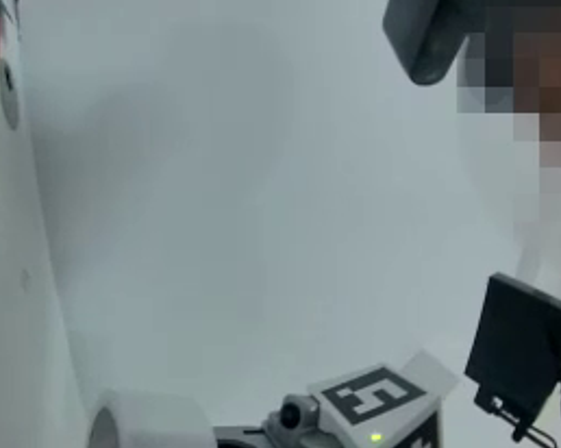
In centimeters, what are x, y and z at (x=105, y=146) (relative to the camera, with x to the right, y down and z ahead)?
(-21.9, -11.2, 39.6)

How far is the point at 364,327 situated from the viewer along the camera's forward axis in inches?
30.55

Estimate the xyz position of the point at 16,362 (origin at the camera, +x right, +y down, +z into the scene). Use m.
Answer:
(-0.176, 0.093, 0.161)

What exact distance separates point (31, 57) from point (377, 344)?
89.7 centimetres

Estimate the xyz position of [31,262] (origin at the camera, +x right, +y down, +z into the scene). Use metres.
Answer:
(-0.238, 0.029, 0.256)

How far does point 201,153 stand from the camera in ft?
1.547

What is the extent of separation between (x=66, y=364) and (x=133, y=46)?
0.461m

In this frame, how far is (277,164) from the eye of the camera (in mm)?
542

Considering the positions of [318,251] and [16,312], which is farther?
[318,251]

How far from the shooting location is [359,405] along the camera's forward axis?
0.631 feet

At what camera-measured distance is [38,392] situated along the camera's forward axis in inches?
7.84

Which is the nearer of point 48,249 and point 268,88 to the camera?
point 48,249

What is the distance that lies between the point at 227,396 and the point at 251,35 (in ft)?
2.133

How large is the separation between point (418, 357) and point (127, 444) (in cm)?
92.8

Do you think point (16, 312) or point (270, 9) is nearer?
point (16, 312)

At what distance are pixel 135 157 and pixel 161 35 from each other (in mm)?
168

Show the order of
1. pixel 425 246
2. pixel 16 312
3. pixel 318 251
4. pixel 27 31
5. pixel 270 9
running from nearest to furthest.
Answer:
pixel 16 312 < pixel 27 31 < pixel 270 9 < pixel 318 251 < pixel 425 246

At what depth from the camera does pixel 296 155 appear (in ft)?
1.831

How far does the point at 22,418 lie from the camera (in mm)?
149

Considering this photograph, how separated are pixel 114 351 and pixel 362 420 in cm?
44.4

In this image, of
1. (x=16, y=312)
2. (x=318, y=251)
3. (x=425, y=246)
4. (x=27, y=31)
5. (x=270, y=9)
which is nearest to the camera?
(x=16, y=312)

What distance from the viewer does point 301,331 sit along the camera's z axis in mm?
674

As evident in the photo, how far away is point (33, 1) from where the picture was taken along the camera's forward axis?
30.7 cm
